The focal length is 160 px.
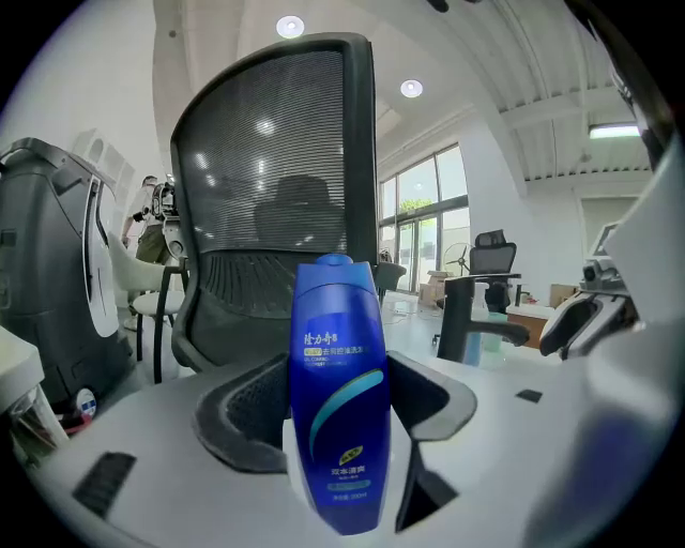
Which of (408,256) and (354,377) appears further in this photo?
(408,256)

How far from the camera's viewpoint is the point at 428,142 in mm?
3471

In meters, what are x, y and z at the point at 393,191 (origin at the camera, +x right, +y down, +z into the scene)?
(1.901, -2.942, 5.159)

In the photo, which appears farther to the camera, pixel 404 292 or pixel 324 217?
pixel 404 292

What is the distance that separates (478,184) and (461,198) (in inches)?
22.93

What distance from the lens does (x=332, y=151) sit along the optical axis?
170 millimetres

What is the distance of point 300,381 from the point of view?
0.071 m

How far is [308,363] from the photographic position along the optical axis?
0.072m

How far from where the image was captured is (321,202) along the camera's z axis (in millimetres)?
199

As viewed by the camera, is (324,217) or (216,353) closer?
(324,217)

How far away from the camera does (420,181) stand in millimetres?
4258

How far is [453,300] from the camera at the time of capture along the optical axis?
0.185 metres

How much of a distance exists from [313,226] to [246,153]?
15.6 centimetres

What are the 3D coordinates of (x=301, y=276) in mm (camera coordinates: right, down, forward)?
(-22, 1, 91)

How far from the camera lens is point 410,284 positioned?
4.672 metres

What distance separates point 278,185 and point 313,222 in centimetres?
7.2

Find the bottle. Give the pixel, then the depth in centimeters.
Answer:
(334, 344), 7.4 centimeters

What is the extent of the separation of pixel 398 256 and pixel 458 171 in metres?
3.016
